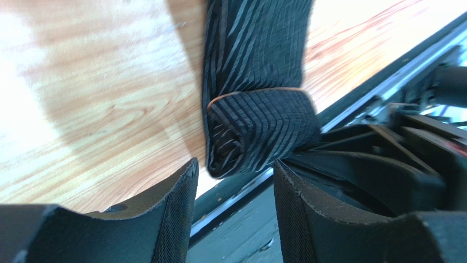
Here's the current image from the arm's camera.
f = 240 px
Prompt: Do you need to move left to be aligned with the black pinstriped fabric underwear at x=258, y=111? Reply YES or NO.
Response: NO

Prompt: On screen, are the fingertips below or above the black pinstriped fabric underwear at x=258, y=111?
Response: below

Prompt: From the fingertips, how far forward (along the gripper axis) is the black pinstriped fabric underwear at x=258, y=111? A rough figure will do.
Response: 3 centimeters

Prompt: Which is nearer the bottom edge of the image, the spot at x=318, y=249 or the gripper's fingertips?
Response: the spot at x=318, y=249

